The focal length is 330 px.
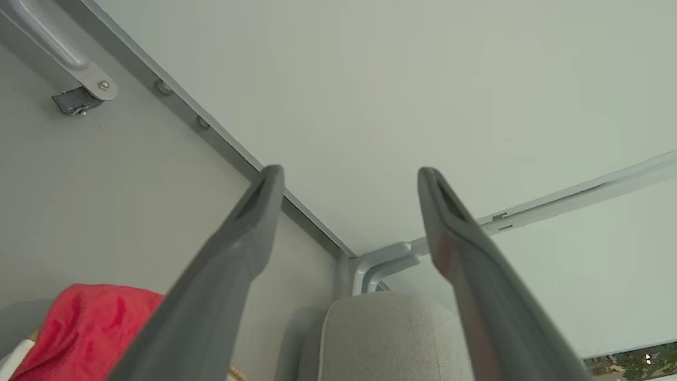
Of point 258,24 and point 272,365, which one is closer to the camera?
point 258,24

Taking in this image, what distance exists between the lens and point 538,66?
1.784ft

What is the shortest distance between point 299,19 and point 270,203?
1.685 ft

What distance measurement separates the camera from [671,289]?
1000 millimetres

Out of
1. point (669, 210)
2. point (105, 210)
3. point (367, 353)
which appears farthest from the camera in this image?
point (669, 210)

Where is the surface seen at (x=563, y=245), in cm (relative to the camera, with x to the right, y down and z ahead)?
(60.6, 14.7, 88.9)

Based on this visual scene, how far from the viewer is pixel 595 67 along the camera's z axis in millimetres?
533

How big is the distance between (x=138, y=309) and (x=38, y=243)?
0.683ft

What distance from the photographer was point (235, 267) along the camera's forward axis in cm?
7.7

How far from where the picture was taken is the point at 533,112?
61.2 centimetres

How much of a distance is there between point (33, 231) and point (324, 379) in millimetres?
504

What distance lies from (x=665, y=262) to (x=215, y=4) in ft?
4.25

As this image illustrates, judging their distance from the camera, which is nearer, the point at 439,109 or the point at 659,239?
the point at 439,109

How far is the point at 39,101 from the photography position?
0.48 m

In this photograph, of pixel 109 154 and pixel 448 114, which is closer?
pixel 109 154

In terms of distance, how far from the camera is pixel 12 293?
0.39 metres

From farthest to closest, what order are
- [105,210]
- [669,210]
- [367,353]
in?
[669,210], [367,353], [105,210]

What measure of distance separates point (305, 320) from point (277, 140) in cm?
43.5

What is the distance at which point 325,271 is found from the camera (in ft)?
3.18

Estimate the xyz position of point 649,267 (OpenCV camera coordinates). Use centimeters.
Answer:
(89.0, 22.4, 92.7)

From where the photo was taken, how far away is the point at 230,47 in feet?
1.84

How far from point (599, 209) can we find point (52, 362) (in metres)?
1.02

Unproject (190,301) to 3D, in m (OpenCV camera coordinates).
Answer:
(-0.029, 0.022, 0.067)
